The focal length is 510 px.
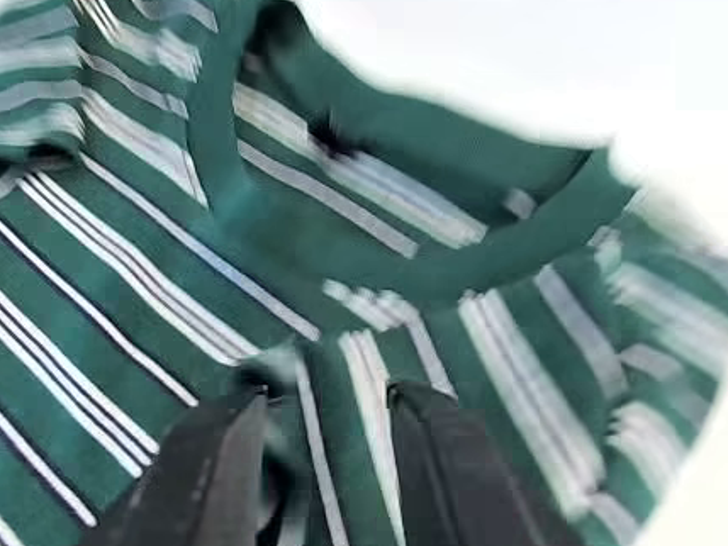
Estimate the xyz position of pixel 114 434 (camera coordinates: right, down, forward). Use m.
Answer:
(-0.075, 0.049, 0.148)

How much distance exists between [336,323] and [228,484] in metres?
0.10

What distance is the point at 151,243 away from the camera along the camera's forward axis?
19.2 centimetres

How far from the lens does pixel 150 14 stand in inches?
9.80

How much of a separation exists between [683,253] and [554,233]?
40mm

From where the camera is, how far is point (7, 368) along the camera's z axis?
0.17m

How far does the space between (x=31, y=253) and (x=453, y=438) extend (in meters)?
0.19

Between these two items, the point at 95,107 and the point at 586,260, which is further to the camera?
the point at 95,107

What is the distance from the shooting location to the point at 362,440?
13.9 cm

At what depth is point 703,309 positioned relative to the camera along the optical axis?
16.4 centimetres

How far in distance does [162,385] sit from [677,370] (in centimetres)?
15.5

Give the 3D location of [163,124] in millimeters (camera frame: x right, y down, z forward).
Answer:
(-84, -62, 222)

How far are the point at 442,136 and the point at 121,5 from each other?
16.5 centimetres

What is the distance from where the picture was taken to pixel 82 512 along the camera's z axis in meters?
0.14

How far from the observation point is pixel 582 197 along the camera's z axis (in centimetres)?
18.9

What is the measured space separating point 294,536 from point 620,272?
126 millimetres

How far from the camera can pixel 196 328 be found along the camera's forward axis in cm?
16.7

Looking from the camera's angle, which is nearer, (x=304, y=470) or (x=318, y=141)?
(x=304, y=470)

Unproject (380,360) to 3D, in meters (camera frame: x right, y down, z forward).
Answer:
(0.005, 0.027, 0.155)

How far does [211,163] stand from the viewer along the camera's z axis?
0.693 feet

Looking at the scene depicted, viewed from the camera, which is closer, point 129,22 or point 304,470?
point 304,470
